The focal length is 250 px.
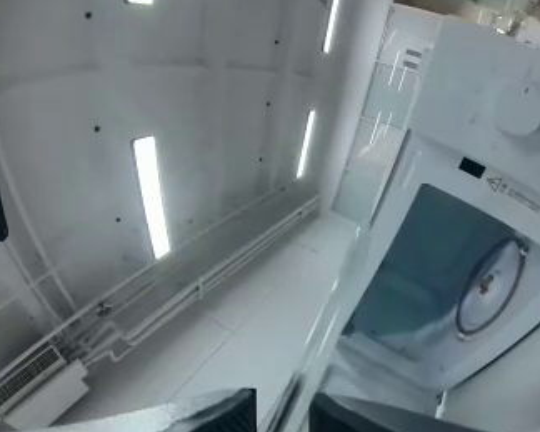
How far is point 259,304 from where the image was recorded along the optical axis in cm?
344.1

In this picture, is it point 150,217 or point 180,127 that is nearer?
point 150,217

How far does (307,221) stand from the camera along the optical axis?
538.0 centimetres

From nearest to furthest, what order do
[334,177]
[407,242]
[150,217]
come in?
[407,242] < [150,217] < [334,177]

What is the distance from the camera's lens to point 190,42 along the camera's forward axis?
2.618 metres

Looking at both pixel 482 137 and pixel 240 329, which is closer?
pixel 482 137

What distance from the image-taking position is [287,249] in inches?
178.98

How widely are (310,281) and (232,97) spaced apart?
117.91 inches

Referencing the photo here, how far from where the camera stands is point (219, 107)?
3.416 m

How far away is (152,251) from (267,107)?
3.151 meters

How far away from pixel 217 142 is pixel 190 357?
116.21 inches

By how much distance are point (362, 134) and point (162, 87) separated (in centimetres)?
360.3

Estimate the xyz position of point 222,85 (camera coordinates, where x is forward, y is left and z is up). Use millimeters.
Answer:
(3305, 633, 1759)

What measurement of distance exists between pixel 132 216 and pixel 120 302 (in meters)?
1.043

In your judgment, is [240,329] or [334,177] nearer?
[240,329]

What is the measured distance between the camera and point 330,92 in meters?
4.727

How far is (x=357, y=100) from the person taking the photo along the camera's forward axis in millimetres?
4506

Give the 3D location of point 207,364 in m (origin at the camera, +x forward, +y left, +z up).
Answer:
(2.617, 0.774, -1.744)

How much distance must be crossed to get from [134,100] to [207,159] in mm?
1389

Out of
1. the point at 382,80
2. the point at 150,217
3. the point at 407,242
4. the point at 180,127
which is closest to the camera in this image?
the point at 407,242

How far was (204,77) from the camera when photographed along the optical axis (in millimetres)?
2994

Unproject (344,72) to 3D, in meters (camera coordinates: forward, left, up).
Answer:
(4.429, -1.327, 2.701)

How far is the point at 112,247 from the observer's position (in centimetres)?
275.0
